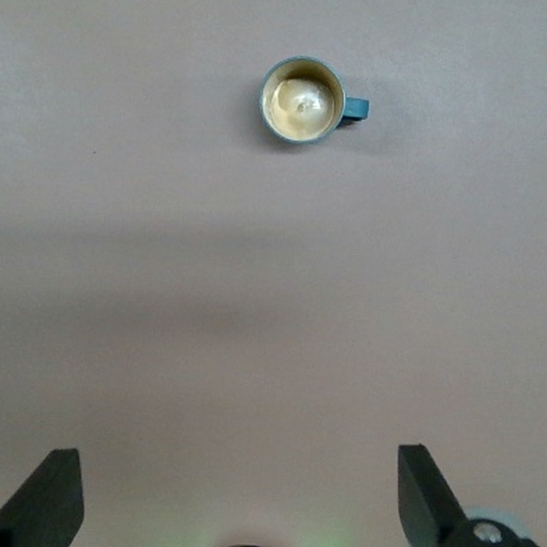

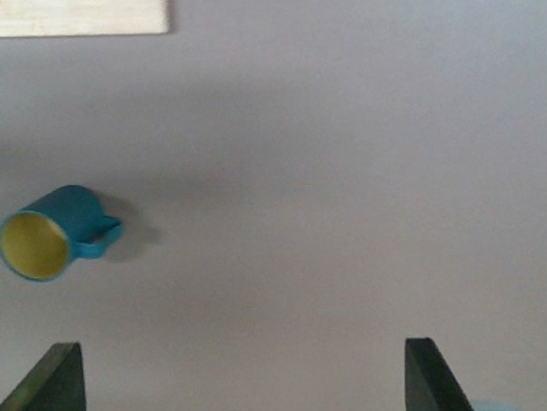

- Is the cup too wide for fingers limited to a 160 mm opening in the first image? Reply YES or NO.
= NO
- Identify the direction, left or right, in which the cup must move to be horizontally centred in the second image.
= right
